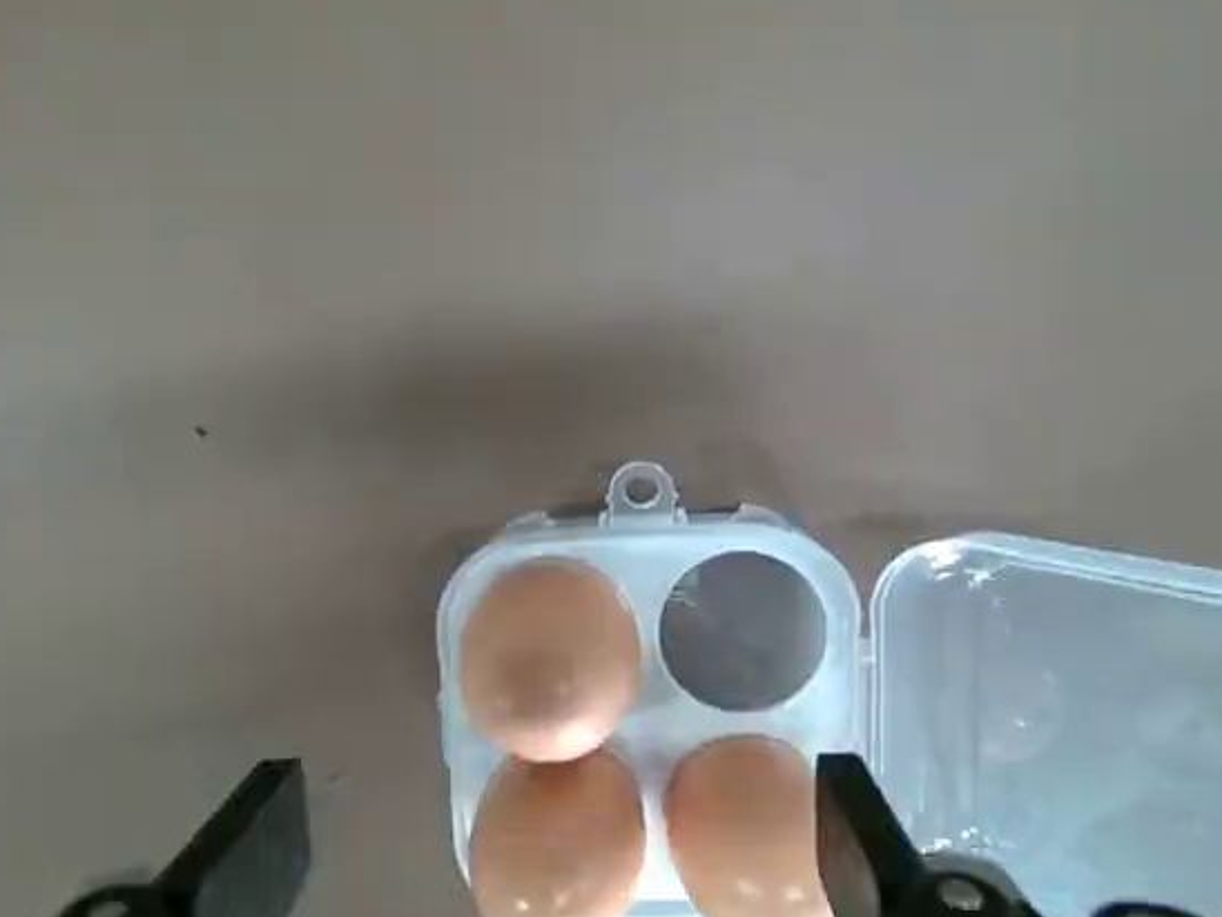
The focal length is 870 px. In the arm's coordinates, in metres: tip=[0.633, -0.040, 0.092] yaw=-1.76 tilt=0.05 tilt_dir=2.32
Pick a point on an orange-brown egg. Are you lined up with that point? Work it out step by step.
Orange-brown egg: pixel (739, 802)
Spot straight below the gripper: (579, 698)
Offset right in the image ≈ 0.036 m
Offset up in the image ≈ -0.032 m
Image right, in the arm's axes = (cos(yaw), sin(yaw)) = (cos(-1.76), sin(-1.76)) = (-0.188, -0.982)
Image up, in the arm's axes = (-sin(yaw), cos(yaw)) = (0.982, -0.188)
Move = offset right × image right + offset up × image up = 0.036 × (-0.188, -0.982) + (-0.032) × (0.982, -0.188) = (-0.038, -0.029) m
New position = tip + move = (0.633, -0.040) + (-0.038, -0.029) = (0.595, -0.069) m
Length of the move = √((-0.038)² + (-0.029)²) = 0.048 m
Lined up (within 0.02 m)? 0.048 ≥ 0.02, so no
